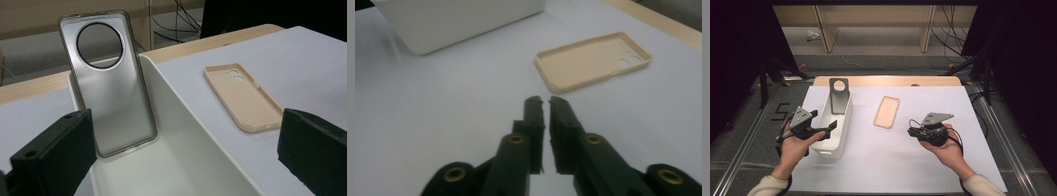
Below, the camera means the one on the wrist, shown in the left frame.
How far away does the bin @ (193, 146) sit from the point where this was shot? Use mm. About 199 mm
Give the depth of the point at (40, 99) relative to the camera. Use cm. About 34.3 cm
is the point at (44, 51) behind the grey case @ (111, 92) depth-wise Yes
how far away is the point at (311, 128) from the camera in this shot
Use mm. About 77 mm
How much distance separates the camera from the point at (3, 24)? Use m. About 1.283 m
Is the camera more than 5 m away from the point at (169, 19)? No
